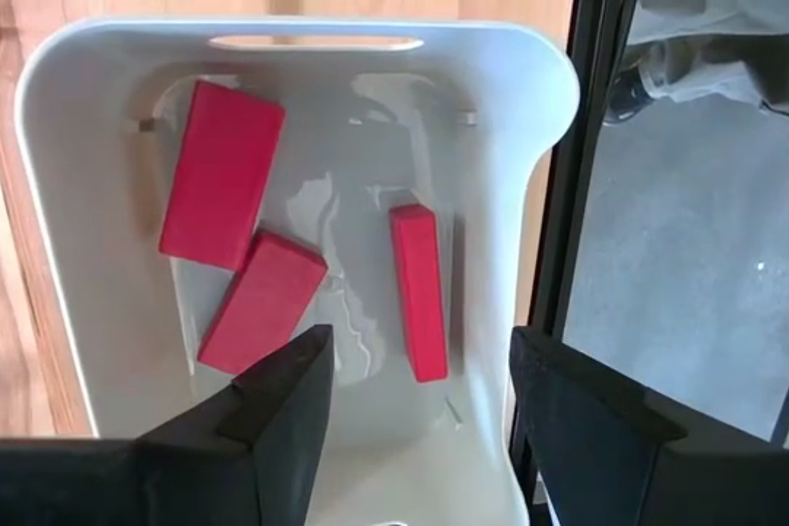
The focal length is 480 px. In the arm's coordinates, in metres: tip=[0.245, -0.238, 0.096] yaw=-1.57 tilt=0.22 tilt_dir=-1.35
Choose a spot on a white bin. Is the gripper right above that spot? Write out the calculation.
White bin: at (547, 101)
Where the gripper would land: (359, 239)
Offset right in the image ≈ 0.045 m
Offset up in the image ≈ 0.056 m
Image right, in the arm's axes = (cos(yaw), sin(yaw)) = (cos(-1.57), sin(-1.57)) = (0.001, -1.000)
Image up, in the arm's axes = (-sin(yaw), cos(yaw)) = (1.000, 0.001)
Move = offset right * image right + offset up * image up = 0.045 * (0.001, -1.000) + 0.056 * (1.000, 0.001) = (0.056, -0.045) m
Goal = tip + move = (0.245, -0.238) + (0.056, -0.045) = (0.301, -0.283) m
Length of the move = sqrt(0.056^2 + (-0.045)^2) = 0.072 m
Lined up (within 0.02 m)? 0.072 >= 0.02, so no
